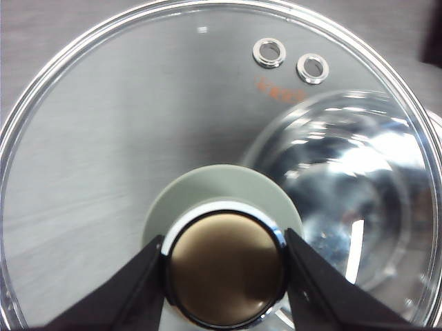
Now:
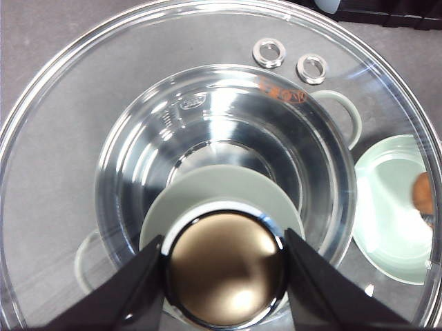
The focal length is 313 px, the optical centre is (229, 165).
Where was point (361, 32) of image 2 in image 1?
out of view
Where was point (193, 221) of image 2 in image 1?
moved
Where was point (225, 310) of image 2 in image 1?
moved
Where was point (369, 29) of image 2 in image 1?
out of view
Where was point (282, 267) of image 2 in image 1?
on the gripper
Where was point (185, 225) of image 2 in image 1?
moved
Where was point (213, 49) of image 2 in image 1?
[349, 72]
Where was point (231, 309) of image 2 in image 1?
moved
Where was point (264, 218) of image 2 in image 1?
moved
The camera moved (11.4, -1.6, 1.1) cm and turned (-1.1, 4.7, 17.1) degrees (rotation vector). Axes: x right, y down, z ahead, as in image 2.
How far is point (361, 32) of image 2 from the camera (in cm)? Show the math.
Same point in image 1: out of view, so can't triangulate
Depth by eye ~ 48.9 cm
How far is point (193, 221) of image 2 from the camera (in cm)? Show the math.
Same point in image 1: it moved, so can't triangulate
Depth by eye ~ 10.1 cm
